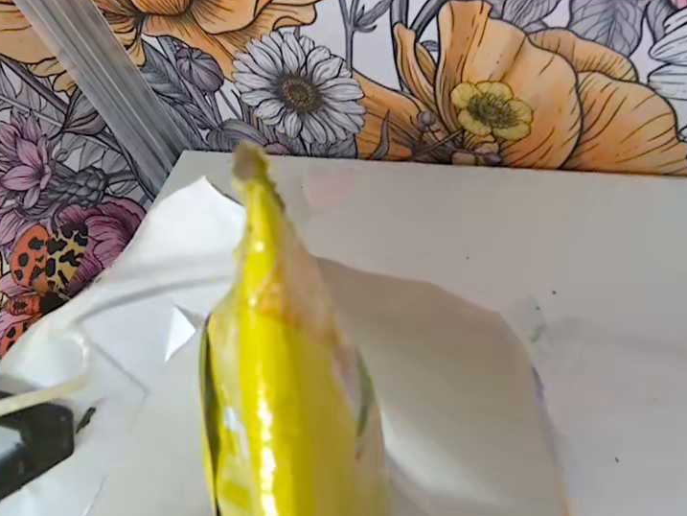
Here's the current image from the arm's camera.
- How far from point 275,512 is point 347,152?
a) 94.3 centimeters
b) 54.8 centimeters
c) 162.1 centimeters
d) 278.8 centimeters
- b
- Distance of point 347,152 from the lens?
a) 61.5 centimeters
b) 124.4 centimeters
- a
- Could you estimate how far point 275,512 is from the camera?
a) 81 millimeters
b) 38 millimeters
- a
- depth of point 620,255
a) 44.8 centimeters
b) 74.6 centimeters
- a
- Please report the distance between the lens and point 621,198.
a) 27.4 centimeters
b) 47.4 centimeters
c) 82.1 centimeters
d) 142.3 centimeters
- b
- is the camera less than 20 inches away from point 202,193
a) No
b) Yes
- b
